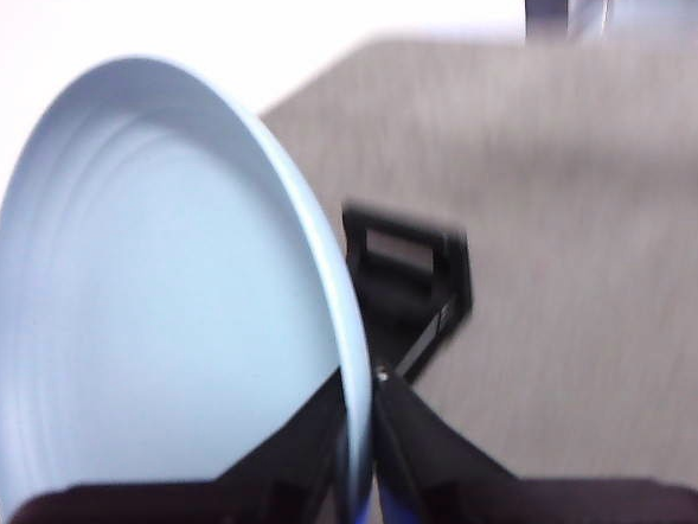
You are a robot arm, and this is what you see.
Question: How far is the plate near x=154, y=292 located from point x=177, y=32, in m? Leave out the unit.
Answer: 0.646

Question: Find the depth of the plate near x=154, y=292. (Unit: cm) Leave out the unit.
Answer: 19.3

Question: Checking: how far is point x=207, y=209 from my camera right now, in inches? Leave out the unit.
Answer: 6.8

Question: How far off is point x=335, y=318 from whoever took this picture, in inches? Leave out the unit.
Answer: 4.4

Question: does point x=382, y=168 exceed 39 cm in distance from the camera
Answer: Yes

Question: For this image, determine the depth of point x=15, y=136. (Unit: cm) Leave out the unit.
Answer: 61.9

